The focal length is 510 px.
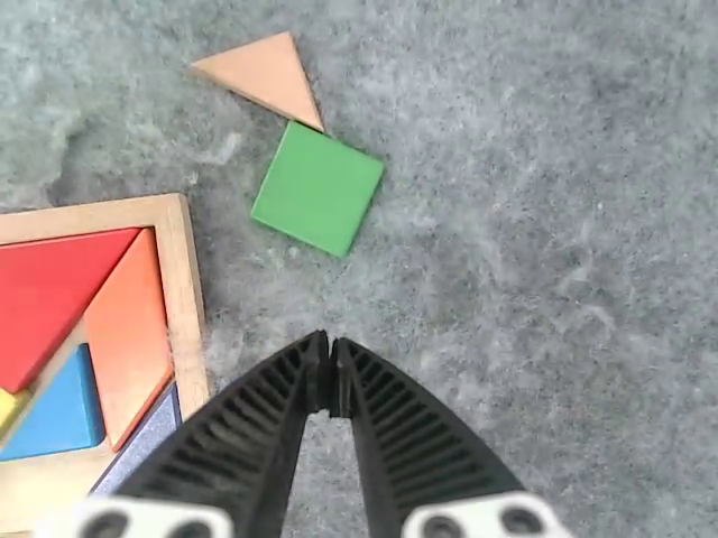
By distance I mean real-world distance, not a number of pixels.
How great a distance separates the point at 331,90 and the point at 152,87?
0.063 m

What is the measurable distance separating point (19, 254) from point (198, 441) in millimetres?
119

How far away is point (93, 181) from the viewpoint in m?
0.180

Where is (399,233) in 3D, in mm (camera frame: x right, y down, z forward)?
(17, -11, 181)

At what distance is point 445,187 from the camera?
0.181 meters

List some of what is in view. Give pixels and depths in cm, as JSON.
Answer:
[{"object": "square wooden tray", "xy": [192, 294], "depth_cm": 17.1}, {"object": "tan triangle", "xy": [264, 70], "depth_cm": 17.1}, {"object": "green square", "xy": [316, 186], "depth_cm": 17.3}]

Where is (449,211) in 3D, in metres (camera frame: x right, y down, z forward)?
(0.034, -0.019, 0.181)

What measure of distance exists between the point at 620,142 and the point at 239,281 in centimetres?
14.4

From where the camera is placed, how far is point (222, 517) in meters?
0.073

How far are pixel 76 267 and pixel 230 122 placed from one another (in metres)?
0.071

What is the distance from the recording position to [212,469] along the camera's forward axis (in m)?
0.085

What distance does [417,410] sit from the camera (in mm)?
103

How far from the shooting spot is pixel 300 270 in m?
0.181

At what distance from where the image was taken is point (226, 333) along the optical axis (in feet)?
0.595

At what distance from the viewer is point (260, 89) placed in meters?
0.171
